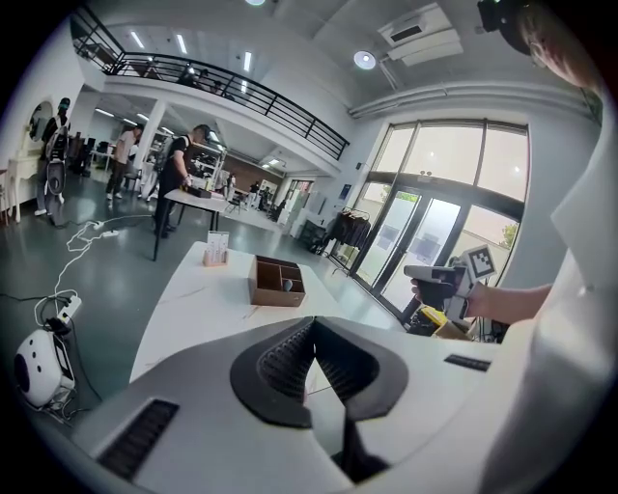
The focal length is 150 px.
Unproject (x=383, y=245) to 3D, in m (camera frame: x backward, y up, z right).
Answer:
(-3.053, 0.017, 1.630)

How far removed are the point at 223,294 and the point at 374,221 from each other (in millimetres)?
3500

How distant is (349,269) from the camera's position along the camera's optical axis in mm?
3644

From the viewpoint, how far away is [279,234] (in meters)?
4.55

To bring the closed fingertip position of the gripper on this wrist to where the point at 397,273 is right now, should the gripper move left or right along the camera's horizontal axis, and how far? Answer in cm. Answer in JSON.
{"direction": "right", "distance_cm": 174.4}

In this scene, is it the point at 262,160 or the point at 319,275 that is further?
the point at 262,160

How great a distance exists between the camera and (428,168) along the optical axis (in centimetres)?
248.3

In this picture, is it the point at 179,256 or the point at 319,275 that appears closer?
the point at 179,256

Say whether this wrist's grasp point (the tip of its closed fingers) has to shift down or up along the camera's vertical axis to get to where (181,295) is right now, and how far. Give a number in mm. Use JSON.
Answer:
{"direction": "down", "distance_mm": 96}

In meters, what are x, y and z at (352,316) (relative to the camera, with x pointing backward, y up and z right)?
(-2.000, -1.050, 0.628)

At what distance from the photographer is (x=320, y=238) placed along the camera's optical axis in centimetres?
418.0

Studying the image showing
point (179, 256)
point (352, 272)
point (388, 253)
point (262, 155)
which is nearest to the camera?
point (179, 256)

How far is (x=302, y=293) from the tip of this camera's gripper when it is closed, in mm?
451

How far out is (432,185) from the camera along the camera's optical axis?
2328 mm

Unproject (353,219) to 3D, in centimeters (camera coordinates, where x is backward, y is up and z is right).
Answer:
(-320.1, 60.8, 98.0)

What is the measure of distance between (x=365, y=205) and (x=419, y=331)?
3.18m

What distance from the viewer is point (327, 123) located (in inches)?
151.91

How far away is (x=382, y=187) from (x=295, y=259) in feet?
9.35

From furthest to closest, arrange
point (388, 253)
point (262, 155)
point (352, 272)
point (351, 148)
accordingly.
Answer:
point (262, 155)
point (351, 148)
point (352, 272)
point (388, 253)

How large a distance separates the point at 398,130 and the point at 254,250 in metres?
5.13

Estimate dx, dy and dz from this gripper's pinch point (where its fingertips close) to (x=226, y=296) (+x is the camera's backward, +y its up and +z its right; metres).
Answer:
(-0.334, -0.119, -0.294)

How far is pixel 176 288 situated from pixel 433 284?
0.69 m

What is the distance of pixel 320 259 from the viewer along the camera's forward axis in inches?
153.50

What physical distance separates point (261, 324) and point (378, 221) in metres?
3.42

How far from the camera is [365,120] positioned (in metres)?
3.93

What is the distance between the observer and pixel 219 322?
34.5cm
